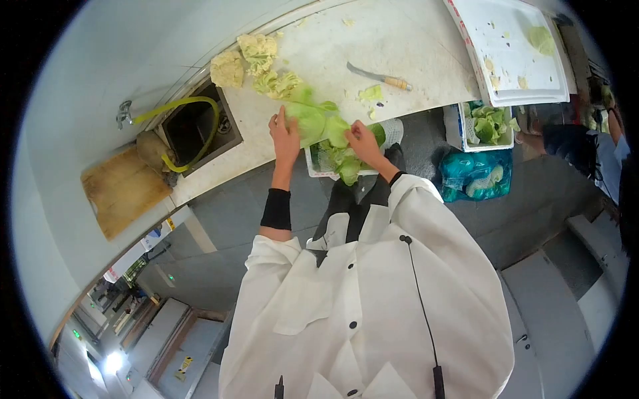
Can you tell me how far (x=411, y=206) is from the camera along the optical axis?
1.258 ft

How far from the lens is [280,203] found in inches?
17.76

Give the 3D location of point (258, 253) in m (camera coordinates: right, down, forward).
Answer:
(-0.130, 0.096, 0.388)

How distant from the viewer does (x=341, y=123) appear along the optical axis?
0.519m

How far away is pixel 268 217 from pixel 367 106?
43.3cm

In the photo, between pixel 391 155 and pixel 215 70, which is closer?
pixel 215 70

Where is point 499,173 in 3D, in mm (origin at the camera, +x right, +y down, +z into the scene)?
(1339, -241, 1114)

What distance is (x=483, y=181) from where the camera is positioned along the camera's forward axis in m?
1.175

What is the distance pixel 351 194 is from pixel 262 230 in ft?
2.054

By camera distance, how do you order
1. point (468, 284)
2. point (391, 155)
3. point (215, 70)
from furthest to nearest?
point (391, 155), point (215, 70), point (468, 284)

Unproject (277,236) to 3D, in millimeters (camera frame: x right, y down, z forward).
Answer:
(-96, 65, 419)

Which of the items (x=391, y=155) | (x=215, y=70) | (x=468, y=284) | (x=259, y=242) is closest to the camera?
(x=468, y=284)

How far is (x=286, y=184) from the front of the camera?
45.8 centimetres

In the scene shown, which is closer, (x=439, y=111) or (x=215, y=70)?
(x=215, y=70)

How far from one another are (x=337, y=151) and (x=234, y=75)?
65.8 cm

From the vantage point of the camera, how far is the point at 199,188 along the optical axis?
790 millimetres

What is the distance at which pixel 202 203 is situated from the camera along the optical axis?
5.558 feet

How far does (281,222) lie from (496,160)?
1.546m

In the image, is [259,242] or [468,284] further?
[259,242]

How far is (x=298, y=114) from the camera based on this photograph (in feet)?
1.549

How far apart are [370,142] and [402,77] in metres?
0.252

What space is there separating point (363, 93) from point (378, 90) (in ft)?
0.148

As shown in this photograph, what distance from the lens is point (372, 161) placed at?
48.9 centimetres
